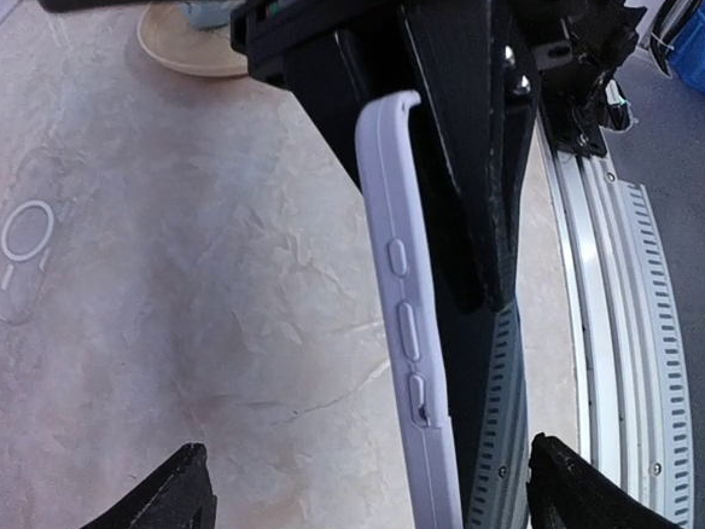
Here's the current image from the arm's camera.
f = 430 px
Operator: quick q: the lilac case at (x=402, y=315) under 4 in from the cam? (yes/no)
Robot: Yes.
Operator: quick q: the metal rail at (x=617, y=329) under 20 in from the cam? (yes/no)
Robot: Yes.
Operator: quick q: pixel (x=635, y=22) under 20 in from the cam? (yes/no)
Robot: Yes.
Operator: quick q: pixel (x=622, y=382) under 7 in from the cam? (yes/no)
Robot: No.
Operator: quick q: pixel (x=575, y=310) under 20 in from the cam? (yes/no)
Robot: Yes.
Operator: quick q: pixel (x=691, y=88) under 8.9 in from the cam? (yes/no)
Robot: No.
